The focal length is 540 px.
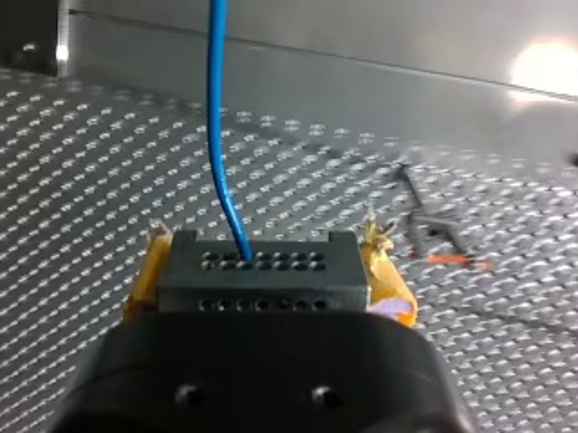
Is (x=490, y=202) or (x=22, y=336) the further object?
(x=22, y=336)

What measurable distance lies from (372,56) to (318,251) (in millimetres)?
325

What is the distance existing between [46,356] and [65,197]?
17.5 centimetres

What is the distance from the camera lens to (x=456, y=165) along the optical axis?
1.439 feet

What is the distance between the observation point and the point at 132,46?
16.42 inches

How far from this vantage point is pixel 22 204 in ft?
1.541

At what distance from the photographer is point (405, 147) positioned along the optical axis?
0.436 m

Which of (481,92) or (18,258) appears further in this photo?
(18,258)

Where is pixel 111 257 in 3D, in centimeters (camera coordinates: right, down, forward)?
(-16.2, 3.7, 48.5)

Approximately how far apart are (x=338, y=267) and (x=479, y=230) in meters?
0.374

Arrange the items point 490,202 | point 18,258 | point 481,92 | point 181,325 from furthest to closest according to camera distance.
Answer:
point 18,258 → point 490,202 → point 481,92 → point 181,325

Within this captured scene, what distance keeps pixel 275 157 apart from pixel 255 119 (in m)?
0.035

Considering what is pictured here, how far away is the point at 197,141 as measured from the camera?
442 mm

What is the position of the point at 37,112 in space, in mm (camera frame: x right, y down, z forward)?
(-208, -86, 439)

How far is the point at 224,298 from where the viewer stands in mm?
107

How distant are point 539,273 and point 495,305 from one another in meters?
0.045

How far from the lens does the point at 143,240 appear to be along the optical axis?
0.477 meters

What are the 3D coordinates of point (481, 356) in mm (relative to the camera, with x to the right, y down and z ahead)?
(174, 127, 501)

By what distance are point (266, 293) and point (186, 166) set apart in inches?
14.08

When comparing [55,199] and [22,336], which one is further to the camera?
[22,336]

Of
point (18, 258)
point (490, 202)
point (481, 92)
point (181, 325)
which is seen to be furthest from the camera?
point (18, 258)

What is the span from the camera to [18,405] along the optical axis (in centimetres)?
55.2

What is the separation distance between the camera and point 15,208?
0.472 m
